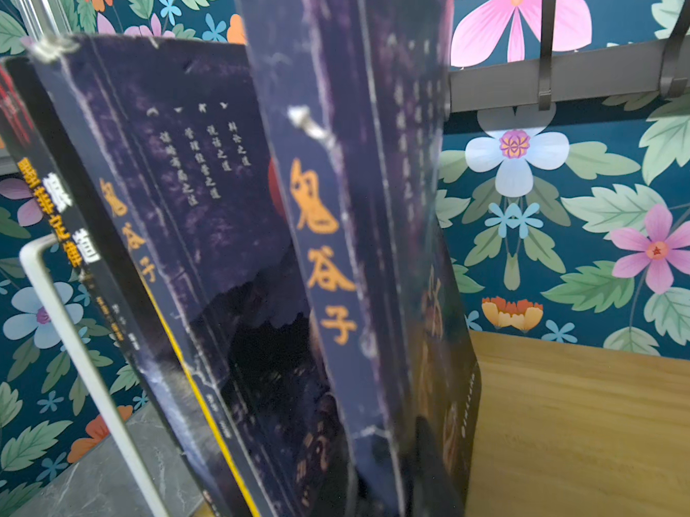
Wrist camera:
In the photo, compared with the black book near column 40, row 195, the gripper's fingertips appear lower.
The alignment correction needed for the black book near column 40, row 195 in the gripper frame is 12 centimetres to the left and 5 centimetres up.
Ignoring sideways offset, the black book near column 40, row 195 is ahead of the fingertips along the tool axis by 5 centimetres.
